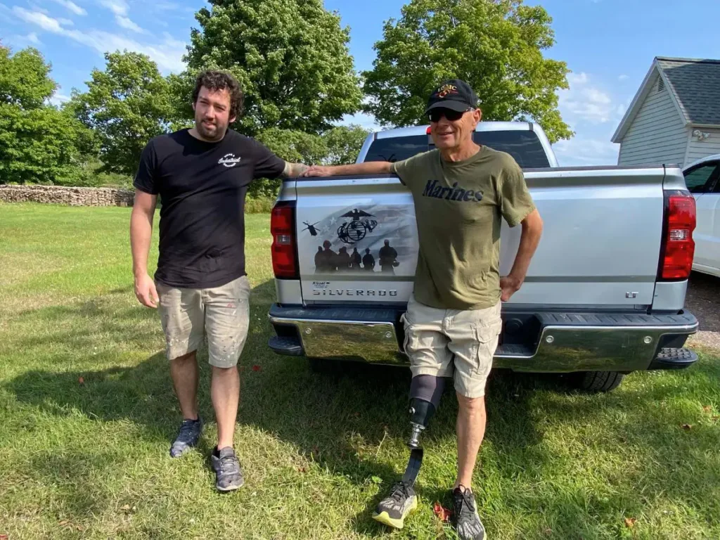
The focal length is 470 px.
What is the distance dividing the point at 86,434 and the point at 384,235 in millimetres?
2179

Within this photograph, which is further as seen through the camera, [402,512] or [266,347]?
[266,347]

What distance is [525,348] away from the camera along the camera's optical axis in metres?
2.35

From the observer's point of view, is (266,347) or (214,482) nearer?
(214,482)

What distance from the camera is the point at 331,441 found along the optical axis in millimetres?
2764

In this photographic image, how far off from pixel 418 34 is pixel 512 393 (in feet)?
87.7

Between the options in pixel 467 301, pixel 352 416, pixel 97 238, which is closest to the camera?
pixel 467 301

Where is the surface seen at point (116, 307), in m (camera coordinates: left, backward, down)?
(2.87, -5.48, 0.44)

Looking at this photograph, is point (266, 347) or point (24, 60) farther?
point (24, 60)

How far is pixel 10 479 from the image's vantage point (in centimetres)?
241

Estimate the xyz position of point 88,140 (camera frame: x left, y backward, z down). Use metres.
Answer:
(21.81, -37.47, -10.44)

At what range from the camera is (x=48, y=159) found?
35.8 metres

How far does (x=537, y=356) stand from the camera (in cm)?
229

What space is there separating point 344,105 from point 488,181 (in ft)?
91.9

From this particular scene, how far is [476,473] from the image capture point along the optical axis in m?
2.46

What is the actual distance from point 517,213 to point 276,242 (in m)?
1.26

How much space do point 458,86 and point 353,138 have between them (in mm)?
34480

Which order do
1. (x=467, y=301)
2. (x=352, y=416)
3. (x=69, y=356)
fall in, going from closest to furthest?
(x=467, y=301), (x=352, y=416), (x=69, y=356)

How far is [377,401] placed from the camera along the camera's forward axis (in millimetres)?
3178

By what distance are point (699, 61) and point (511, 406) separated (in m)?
18.9

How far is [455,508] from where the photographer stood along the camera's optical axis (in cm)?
212

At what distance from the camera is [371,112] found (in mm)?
29297

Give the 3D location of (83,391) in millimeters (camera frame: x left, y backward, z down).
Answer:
(1993, -3355, 879)
